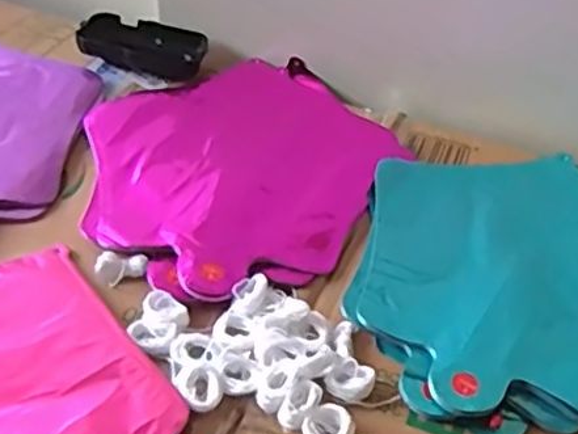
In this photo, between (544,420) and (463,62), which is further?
(463,62)

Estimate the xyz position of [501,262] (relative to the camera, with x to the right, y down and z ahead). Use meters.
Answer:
(0.149, 0.032, 0.545)

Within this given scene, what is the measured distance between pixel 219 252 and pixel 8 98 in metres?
0.25

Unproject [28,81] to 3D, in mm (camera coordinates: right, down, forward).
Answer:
(-219, -114, 667)

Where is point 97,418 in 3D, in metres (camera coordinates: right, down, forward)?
(-0.104, 0.110, 0.436)

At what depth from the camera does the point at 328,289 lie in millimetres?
528

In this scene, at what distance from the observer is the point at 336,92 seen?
2.346 ft

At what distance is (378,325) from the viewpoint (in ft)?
1.65

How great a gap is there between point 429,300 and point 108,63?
1.225 ft

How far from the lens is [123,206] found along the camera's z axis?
560mm

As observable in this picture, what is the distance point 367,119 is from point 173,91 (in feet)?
0.56

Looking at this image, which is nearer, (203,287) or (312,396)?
(312,396)

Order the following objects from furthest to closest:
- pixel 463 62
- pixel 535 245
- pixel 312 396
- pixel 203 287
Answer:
pixel 463 62 > pixel 535 245 > pixel 203 287 > pixel 312 396

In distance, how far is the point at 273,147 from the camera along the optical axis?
0.62 m

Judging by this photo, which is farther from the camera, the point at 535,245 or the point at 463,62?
the point at 463,62

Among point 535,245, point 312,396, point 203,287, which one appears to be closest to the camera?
point 312,396

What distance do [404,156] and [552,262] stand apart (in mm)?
148

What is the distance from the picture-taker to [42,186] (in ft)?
1.90

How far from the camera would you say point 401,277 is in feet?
1.75

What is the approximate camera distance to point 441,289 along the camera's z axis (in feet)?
1.71

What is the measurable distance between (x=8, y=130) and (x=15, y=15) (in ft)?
0.75

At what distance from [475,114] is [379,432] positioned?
1.130 ft

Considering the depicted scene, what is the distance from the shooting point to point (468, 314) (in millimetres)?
505
